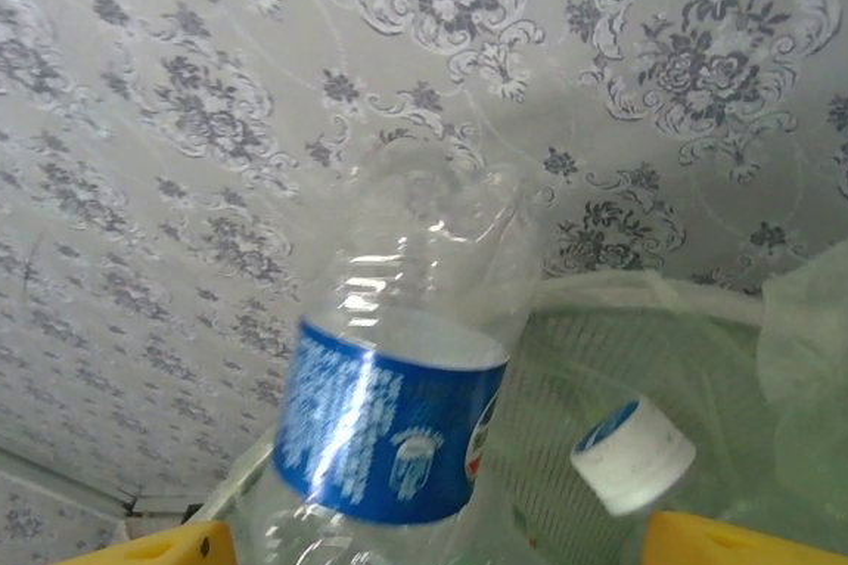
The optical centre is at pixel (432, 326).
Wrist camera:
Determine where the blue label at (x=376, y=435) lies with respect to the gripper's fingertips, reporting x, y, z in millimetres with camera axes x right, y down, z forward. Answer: -14, -11, 37
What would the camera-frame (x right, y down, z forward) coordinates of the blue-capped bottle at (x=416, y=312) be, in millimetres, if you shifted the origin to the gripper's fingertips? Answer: -5, -39, 35
